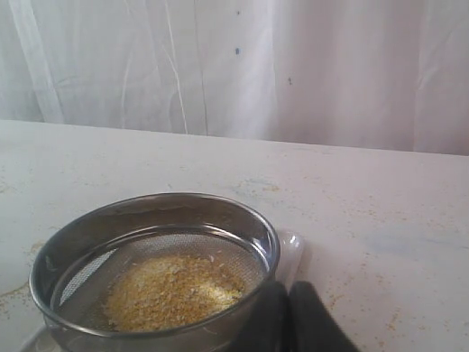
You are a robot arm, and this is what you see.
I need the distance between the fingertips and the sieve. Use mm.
341 mm.
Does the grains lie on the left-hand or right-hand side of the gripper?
Left.
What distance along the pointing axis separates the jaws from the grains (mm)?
233 mm.
